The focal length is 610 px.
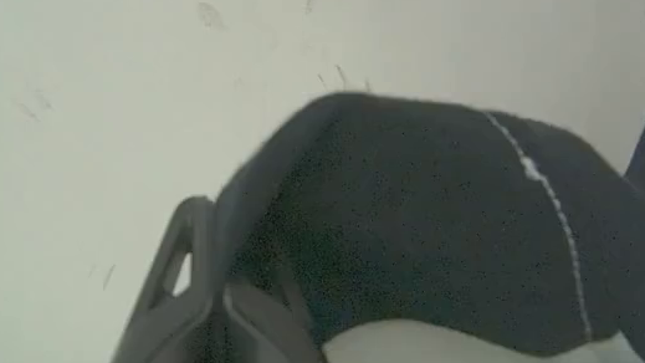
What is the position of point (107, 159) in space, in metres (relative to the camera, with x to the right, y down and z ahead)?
(-0.109, -0.011, 0.300)

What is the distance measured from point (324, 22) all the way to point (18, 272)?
20.9cm

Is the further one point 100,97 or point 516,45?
point 516,45

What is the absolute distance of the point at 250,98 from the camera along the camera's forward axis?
32.9 cm

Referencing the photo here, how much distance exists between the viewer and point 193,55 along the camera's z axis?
30.5 cm

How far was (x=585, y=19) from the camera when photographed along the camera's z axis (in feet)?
1.43

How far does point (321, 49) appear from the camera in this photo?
340 mm

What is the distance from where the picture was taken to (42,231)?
0.30 m

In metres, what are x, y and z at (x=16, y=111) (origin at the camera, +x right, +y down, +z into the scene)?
(-0.144, -0.032, 0.271)

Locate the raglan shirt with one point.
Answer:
(443, 230)

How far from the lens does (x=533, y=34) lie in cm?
41.5

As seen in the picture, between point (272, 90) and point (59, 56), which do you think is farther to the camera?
point (272, 90)

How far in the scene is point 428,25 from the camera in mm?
371

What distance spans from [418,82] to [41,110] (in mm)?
219

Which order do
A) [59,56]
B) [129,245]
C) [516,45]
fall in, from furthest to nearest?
[516,45]
[129,245]
[59,56]

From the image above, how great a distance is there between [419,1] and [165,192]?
0.18 meters

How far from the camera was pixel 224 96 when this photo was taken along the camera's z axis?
32.0cm

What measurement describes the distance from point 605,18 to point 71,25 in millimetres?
362
